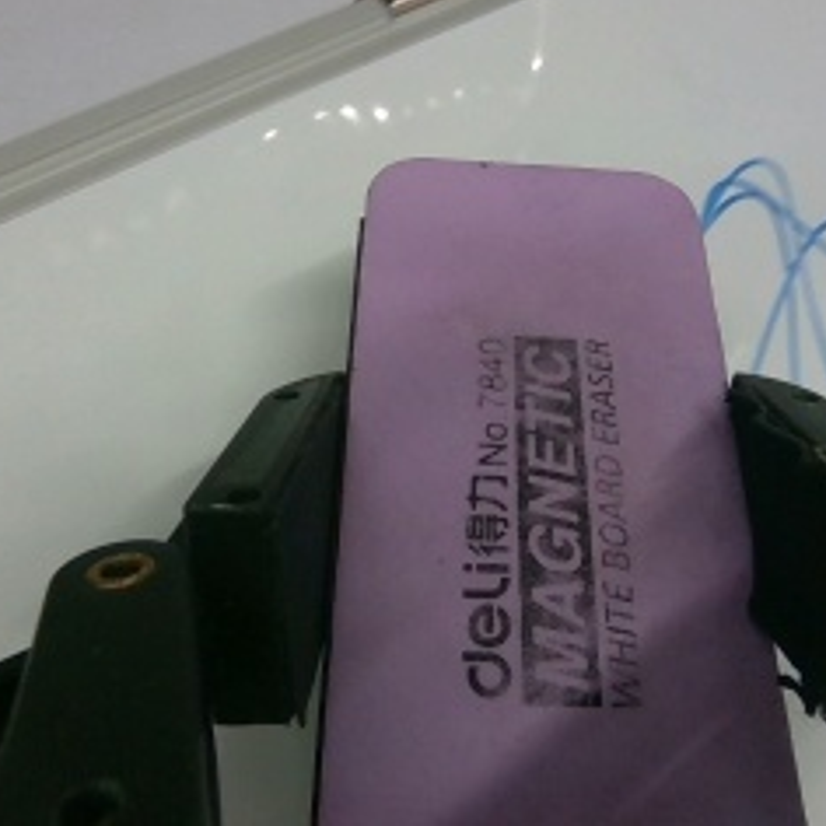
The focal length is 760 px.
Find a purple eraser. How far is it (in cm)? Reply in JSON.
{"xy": [554, 694], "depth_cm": 7.5}
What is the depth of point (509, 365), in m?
0.09
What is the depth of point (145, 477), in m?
0.12
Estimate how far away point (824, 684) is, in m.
0.07
